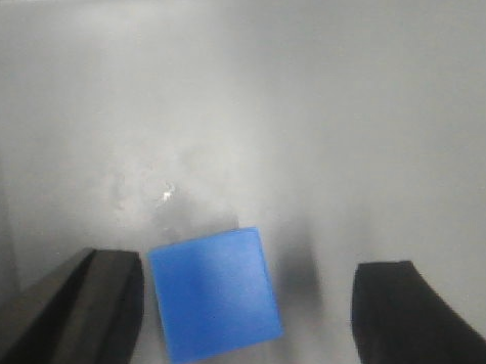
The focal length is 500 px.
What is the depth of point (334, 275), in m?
0.192
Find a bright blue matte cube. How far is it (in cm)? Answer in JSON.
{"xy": [213, 286], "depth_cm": 15.6}
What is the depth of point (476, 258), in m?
0.198
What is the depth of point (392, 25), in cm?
21.2
